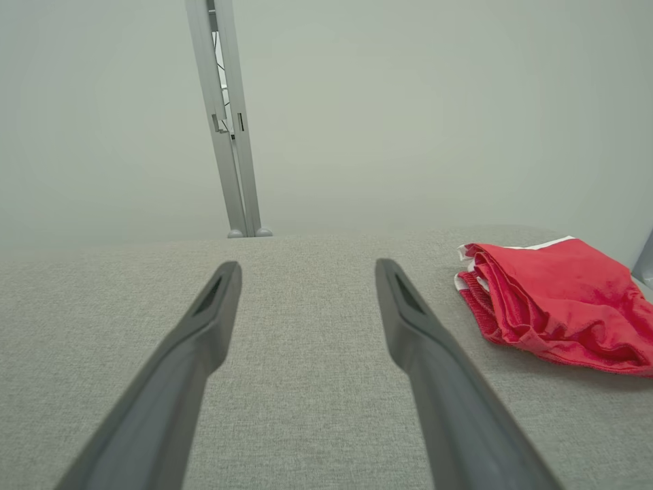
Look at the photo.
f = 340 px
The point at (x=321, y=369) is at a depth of 26.8 cm.
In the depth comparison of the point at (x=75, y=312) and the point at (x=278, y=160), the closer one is the point at (x=75, y=312).
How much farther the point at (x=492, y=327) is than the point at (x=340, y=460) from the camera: 8.5 cm.
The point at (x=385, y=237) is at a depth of 47.0 cm.
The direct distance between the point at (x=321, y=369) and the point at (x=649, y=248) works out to 95.3 cm.
